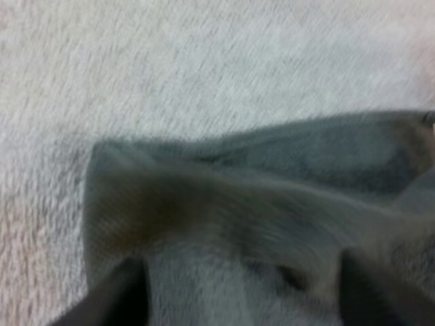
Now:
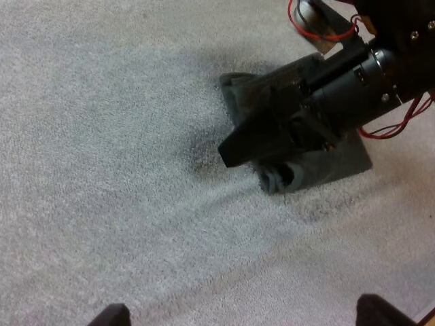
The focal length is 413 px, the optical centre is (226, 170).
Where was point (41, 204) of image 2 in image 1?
out of view
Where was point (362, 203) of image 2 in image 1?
out of view
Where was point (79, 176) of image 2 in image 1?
out of view
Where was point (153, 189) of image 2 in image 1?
out of view
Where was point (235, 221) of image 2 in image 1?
out of view
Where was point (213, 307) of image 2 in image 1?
out of view
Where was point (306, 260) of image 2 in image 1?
out of view
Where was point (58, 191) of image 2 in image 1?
out of view
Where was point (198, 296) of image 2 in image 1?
out of view
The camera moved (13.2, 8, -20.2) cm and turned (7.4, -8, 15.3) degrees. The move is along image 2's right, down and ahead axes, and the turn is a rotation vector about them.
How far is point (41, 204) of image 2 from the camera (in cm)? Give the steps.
In image 1: out of view, so can't triangulate
Depth ≈ 29.3 cm
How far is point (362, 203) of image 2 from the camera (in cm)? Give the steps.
In image 1: out of view, so can't triangulate
Depth ≈ 44.2 cm
